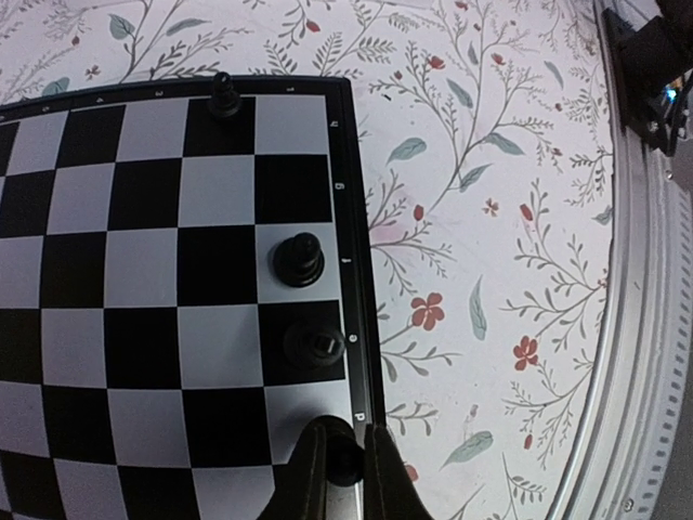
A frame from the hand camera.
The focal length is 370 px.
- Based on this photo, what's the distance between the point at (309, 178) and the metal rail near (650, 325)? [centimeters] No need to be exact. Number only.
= 26
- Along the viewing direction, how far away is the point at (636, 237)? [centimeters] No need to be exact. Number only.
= 21
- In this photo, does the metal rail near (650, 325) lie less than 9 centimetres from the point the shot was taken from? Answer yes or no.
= No.
